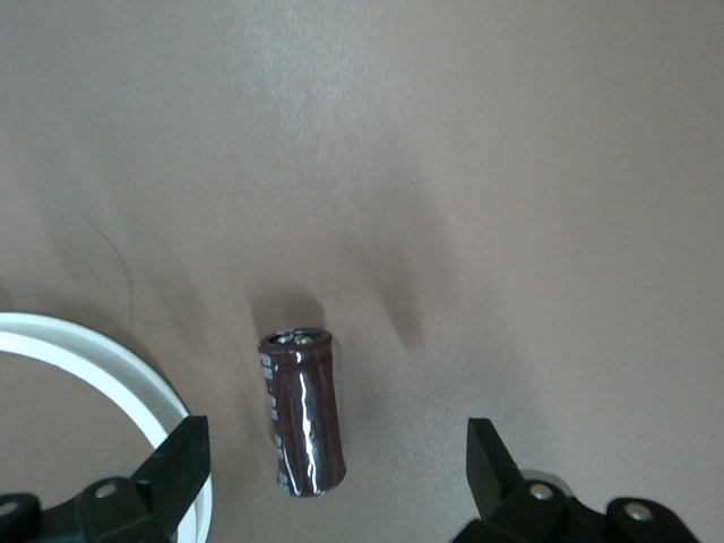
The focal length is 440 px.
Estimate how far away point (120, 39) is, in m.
0.17
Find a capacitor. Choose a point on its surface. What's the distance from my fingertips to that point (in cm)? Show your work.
Where the fingertips would meet: pixel (338, 442), depth ≈ 16.4 cm
Capacitor: pixel (302, 412), depth ≈ 16.9 cm
Forward = object depth - fingertip depth = 16.9 - 16.4 = 0.5 cm
Right of the fingertips ≈ -1.4 cm
Down from the fingertips ≈ -1.0 cm
Distance = √(forward² + right² + down²) = √(0.5² + (-1.4)² + (-1.0)²) = 1.8 cm
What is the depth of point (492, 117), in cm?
18.0
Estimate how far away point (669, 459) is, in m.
0.21
